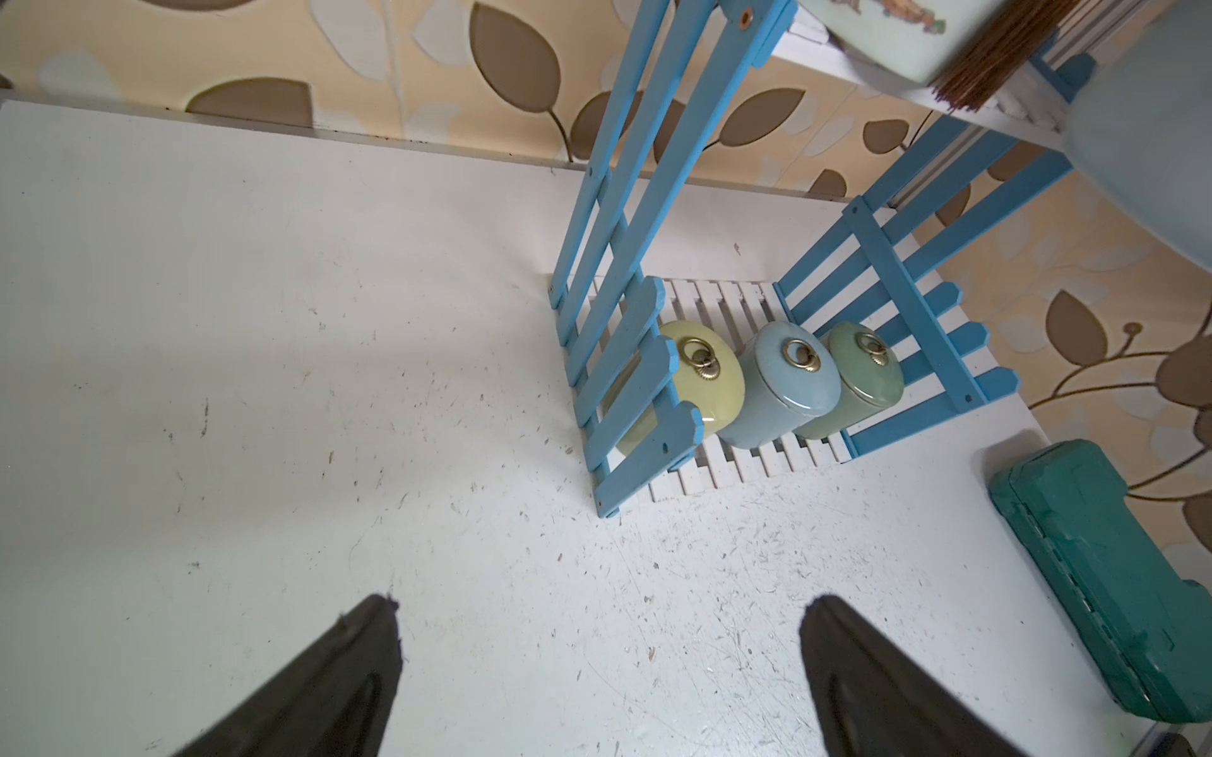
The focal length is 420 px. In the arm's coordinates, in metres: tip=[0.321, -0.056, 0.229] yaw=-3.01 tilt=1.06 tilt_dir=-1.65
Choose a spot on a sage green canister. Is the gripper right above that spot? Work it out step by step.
Sage green canister: at (868, 366)
Spot straight below the gripper: (488, 643)
Error right in the image ≈ 0.275 m
Error up in the image ≈ 0.186 m
Image right, in the arm's axes = (cos(yaw), sin(yaw)) = (cos(-3.01), sin(-3.01)) = (-0.991, -0.131)
Image up, in the arm's axes = (-sin(yaw), cos(yaw)) = (0.131, -0.991)
Move = error right * image right + error up * image up = 0.275 * (-0.991, -0.131) + 0.186 * (0.131, -0.991) = (-0.248, -0.220) m
New position = tip + move = (0.321, -0.056) + (-0.248, -0.220) = (0.073, -0.276) m
Distance to move = sqrt((-0.248)^2 + (-0.220)^2) = 0.332 m
Lined up (within 0.02 m)? 0.332 >= 0.02, so no
